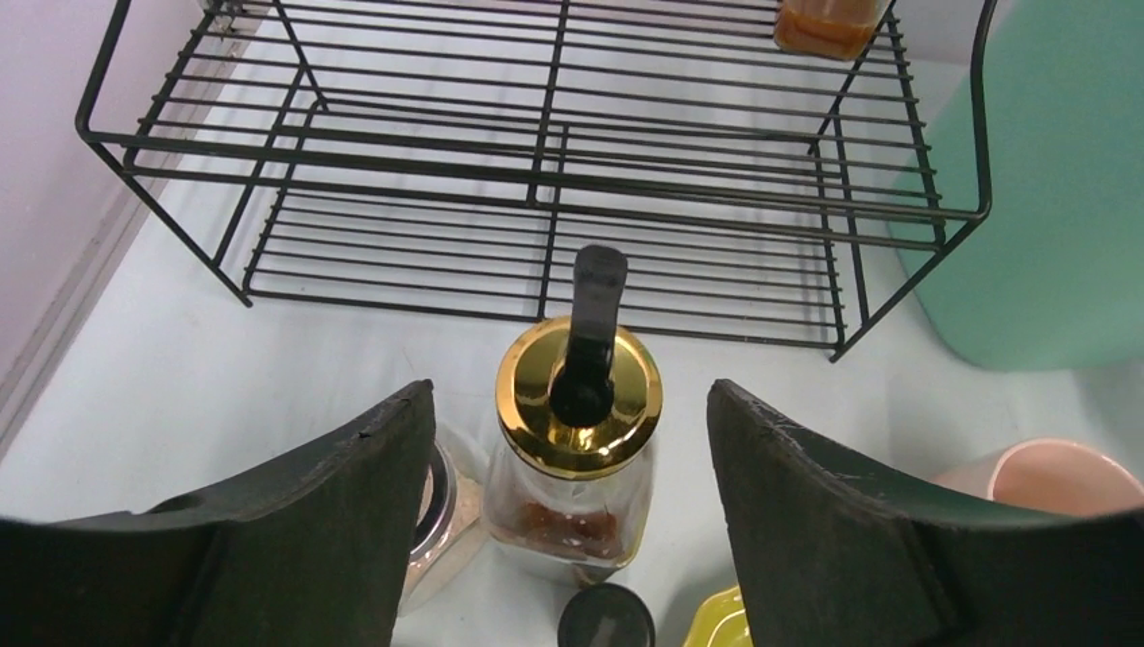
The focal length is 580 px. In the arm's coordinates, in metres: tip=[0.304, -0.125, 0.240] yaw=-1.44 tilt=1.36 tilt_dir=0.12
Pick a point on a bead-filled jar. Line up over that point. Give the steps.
Bead-filled jar: at (578, 376)
Spot straight below the gripper: (569, 398)
Offset right in the image ≈ 0.001 m
Offset up in the image ≈ -0.015 m (as if seen from straight overhead; perspective puts the point's pixel above the landing spot)
Image right, in the arm's axes = (cos(yaw), sin(yaw)) = (cos(-1.44), sin(-1.44)) = (0.130, -0.991)
Image up, in the arm's axes = (-sin(yaw), cos(yaw)) = (0.991, 0.130)
Move = offset right × image right + offset up × image up = 0.001 × (0.130, -0.991) + (-0.015) × (0.991, 0.130) = (-0.015, -0.003) m
Target = tip + move = (0.304, -0.125) + (-0.015, -0.003) = (0.289, -0.128) m
Length of the move = √((-0.015)² + (-0.003)²) = 0.015 m
Lined up before the move (within 0.02 m)? 0.015 < 0.02, so yes
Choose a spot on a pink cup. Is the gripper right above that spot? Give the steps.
Pink cup: at (1050, 475)
Spot straight below the gripper: (569, 398)
Offset right in the image ≈ 0.269 m
Offset up in the image ≈ 0.021 m (as if seen from straight overhead; perspective puts the point's pixel below the landing spot)
Image right, in the arm's axes = (cos(yaw), sin(yaw)) = (cos(-1.44), sin(-1.44)) = (0.130, -0.991)
Image up, in the arm's axes = (-sin(yaw), cos(yaw)) = (0.991, 0.130)
Move = offset right × image right + offset up × image up = 0.269 × (0.130, -0.991) + 0.021 × (0.991, 0.130) = (0.056, -0.264) m
Target = tip + move = (0.304, -0.125) + (0.056, -0.264) = (0.360, -0.389) m
Length of the move = √(0.056² + (-0.264)²) = 0.270 m
Lined up (within 0.02 m)? 0.270 ≥ 0.02, so no
